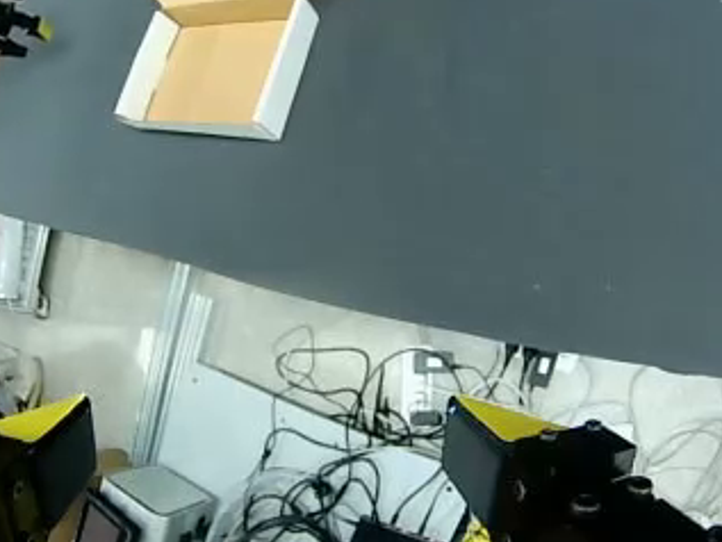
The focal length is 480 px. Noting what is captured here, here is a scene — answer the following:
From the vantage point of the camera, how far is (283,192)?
41.6cm

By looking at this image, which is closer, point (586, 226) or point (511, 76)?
point (586, 226)

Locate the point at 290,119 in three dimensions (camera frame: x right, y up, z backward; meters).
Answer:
(-0.063, 0.140, -0.424)

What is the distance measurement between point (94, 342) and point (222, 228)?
130.5cm

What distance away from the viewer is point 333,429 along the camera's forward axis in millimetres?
1067

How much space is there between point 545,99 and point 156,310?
51.29 inches

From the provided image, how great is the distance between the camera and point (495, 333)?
1.126 ft

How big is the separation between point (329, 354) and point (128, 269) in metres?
0.750

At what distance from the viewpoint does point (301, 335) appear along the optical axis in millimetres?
1191

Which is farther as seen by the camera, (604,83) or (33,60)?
(33,60)

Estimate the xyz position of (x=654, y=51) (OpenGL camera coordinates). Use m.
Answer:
(0.258, 0.174, -0.319)

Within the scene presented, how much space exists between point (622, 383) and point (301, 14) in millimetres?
961

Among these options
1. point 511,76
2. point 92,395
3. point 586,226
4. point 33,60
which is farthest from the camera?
point 92,395

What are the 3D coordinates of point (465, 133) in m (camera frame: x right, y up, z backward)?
(0.086, 0.108, -0.368)

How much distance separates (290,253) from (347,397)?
0.791 metres

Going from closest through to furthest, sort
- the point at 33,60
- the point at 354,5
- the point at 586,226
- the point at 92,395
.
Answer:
the point at 586,226, the point at 354,5, the point at 33,60, the point at 92,395

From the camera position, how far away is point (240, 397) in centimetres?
115.5

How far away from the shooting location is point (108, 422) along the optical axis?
1.383 metres

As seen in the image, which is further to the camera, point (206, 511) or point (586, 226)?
point (206, 511)

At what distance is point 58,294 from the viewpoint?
1.546 meters

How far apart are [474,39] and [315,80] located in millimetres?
153

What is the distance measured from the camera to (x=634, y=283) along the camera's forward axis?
1.025ft

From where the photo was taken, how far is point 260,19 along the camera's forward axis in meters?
0.454
